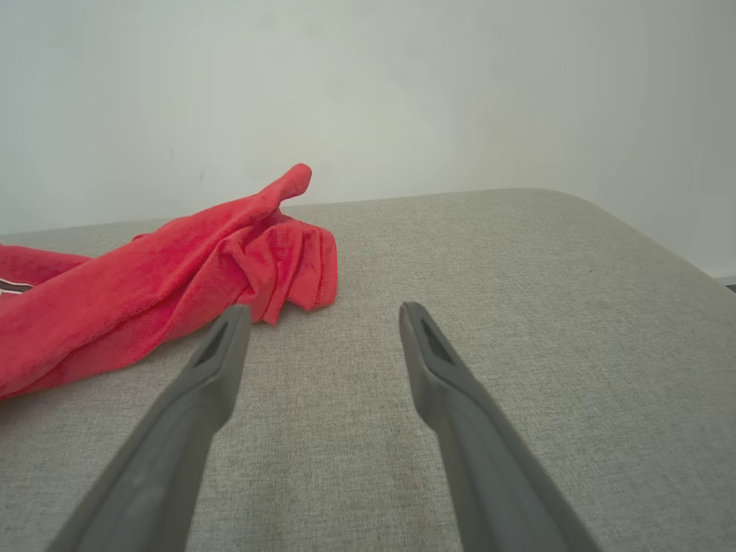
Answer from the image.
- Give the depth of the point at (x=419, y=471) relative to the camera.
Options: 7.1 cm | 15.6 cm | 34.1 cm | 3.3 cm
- 15.6 cm
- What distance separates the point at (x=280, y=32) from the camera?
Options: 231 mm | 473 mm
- 473 mm
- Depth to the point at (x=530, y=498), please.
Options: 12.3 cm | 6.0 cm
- 6.0 cm
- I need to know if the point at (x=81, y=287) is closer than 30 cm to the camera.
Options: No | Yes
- Yes
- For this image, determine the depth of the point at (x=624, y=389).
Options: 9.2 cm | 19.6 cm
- 19.6 cm
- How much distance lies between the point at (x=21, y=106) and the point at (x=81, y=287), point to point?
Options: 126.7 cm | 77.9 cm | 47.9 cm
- 47.9 cm
